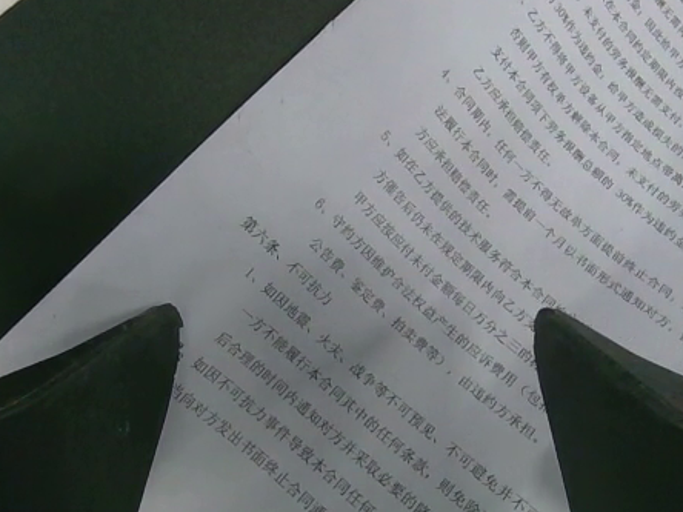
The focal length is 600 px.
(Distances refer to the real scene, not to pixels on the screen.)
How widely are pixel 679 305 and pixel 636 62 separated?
9.4 cm

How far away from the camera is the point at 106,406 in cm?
11.4

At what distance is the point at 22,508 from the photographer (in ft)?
0.290

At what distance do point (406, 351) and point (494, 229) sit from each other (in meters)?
0.047

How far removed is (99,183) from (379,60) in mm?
80

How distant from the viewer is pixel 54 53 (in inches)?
5.47

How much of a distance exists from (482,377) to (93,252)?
0.122 meters

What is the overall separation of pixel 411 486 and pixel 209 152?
0.119 m

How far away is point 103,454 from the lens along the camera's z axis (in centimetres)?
11.3

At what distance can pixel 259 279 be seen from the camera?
0.163 meters

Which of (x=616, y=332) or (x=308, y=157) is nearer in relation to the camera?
(x=308, y=157)

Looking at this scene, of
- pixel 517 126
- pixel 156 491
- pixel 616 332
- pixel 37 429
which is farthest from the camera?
pixel 616 332

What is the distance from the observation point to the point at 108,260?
15.0cm

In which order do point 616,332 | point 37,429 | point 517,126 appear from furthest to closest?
point 616,332, point 517,126, point 37,429

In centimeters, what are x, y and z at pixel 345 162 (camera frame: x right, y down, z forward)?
(0.1, -2.6, 16.7)

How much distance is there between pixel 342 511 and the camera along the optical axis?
0.183 meters

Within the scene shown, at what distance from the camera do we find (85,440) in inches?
4.17

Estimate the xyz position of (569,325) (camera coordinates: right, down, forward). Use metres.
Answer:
(0.049, 0.015, 0.126)

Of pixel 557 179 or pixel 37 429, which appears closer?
pixel 37 429

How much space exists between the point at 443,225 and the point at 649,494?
10.7 cm

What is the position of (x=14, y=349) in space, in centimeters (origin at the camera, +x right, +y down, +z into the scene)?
(-7.6, 2.2, 14.6)

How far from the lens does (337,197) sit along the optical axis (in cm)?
16.8
